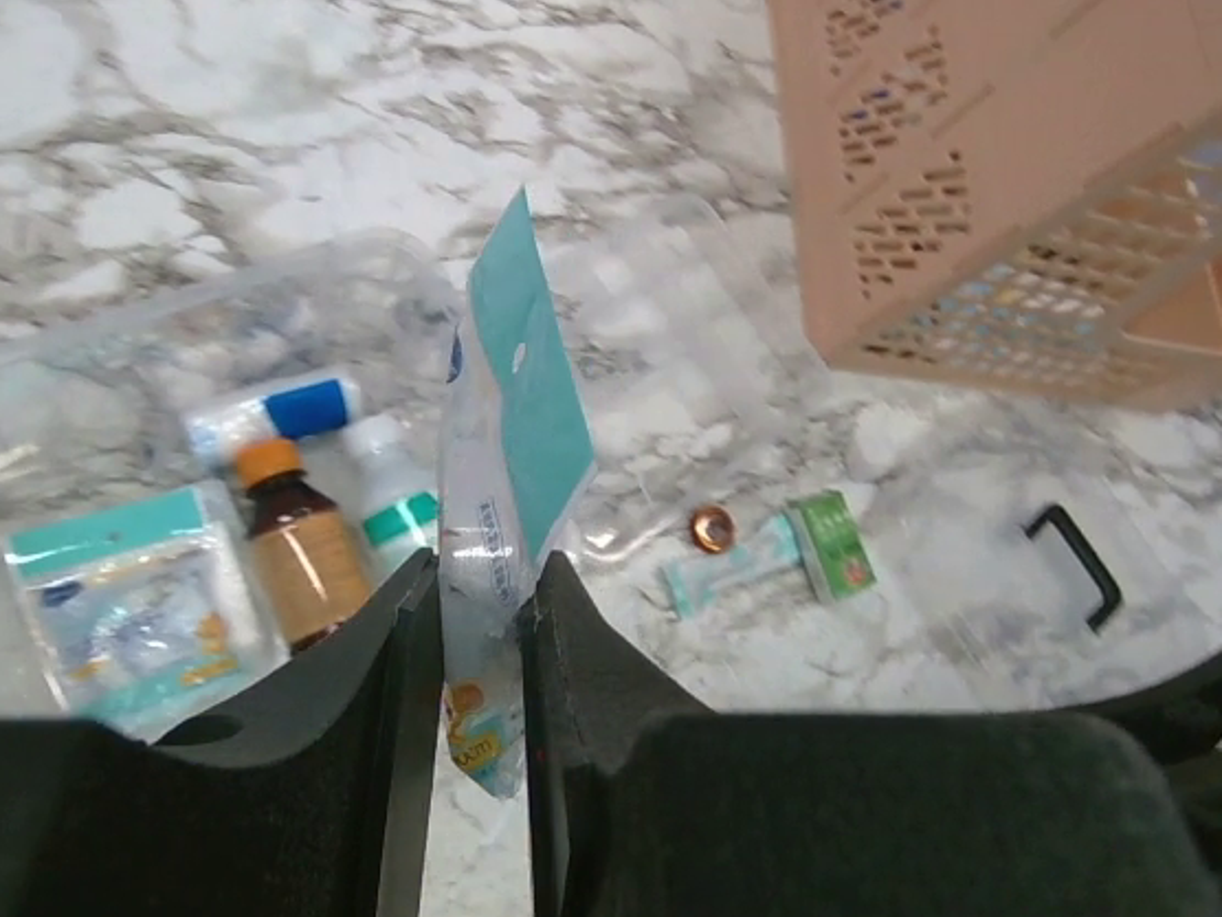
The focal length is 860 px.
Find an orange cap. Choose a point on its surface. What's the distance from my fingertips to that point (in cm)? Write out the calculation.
Where the fingertips would meet: at (484, 567), depth ≈ 14.9 cm
Orange cap: at (271, 458), depth ≈ 38.9 cm
Ahead = object depth - fingertip depth = 38.9 - 14.9 = 24.0 cm
Right of the fingertips ≈ -10.8 cm
Down from the fingertips ≈ -1.9 cm
Straight-line distance = √(ahead² + right² + down²) = √(24.0² + (-10.8)² + (-1.9)²) = 26.4 cm
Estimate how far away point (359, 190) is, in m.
0.482
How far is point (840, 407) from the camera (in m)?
0.545
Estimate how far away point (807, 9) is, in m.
0.581
